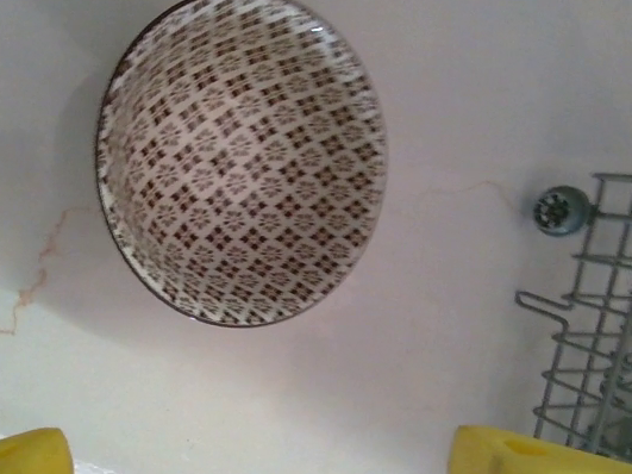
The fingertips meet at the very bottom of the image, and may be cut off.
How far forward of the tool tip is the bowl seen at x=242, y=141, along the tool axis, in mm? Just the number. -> 152
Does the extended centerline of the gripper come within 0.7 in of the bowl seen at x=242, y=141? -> No
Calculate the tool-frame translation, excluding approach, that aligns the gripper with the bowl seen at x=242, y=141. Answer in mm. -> left 7, up 35
